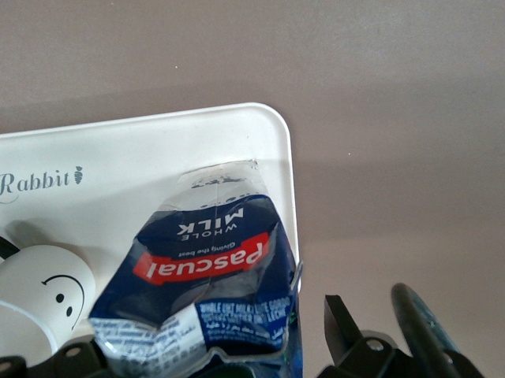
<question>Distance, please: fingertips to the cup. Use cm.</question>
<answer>18.6</answer>
